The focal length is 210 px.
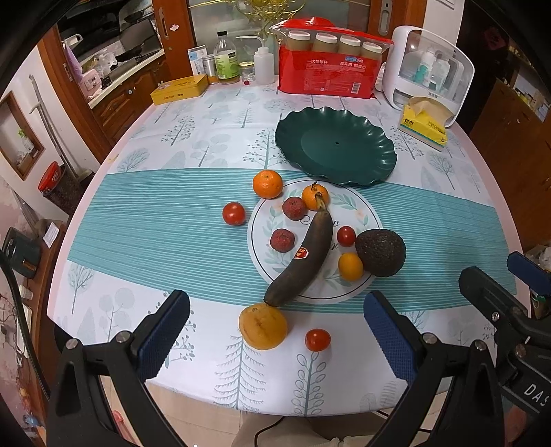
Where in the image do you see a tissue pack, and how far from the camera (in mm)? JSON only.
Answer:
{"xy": [425, 124], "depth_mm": 365}

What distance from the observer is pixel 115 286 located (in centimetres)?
25.8

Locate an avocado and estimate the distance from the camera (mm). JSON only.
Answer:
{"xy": [381, 253], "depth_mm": 225}

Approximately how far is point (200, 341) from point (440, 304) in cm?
34.2

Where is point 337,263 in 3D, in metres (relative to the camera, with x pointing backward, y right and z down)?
(-0.271, 0.083, 0.041)

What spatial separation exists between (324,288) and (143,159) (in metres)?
0.453

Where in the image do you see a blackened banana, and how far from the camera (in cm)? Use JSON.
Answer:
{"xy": [303, 258], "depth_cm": 24.1}

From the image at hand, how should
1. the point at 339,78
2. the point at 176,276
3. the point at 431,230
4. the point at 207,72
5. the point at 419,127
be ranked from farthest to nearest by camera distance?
the point at 207,72 > the point at 339,78 > the point at 419,127 > the point at 431,230 > the point at 176,276

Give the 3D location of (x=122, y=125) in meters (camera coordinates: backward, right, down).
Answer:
(-1.066, -1.075, -0.761)

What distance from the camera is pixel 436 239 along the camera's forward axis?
11.06 inches

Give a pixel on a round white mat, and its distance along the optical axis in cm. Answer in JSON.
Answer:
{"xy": [358, 213], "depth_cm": 30.7}

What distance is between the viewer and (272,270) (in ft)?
0.885

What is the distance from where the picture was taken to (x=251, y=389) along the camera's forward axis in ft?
0.652

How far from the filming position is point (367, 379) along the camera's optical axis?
0.196 metres

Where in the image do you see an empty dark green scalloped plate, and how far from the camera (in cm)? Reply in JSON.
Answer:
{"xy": [336, 144], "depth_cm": 37.4}

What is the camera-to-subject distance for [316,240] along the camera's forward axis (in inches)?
9.97

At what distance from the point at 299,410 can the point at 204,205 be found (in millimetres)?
322

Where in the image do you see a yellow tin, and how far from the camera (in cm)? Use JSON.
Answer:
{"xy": [179, 90], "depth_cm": 49.9}

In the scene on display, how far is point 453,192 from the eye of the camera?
328 millimetres

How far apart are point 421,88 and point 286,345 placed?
67.0 centimetres

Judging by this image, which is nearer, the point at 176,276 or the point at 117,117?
the point at 176,276

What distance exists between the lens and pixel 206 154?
380 millimetres

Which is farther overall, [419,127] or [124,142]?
[124,142]
